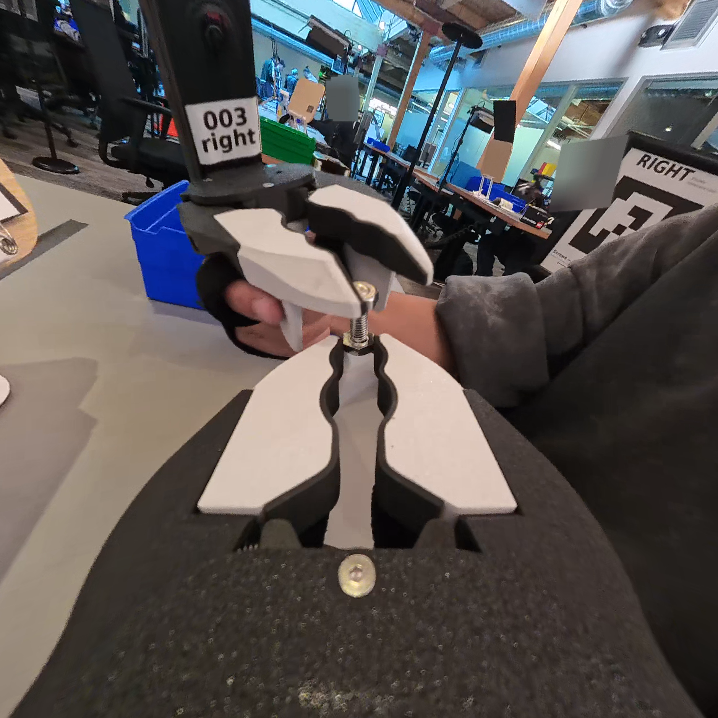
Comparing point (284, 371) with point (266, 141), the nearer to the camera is point (284, 371).
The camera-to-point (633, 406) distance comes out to 30.3 cm.
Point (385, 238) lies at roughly 12.7 cm from the camera.
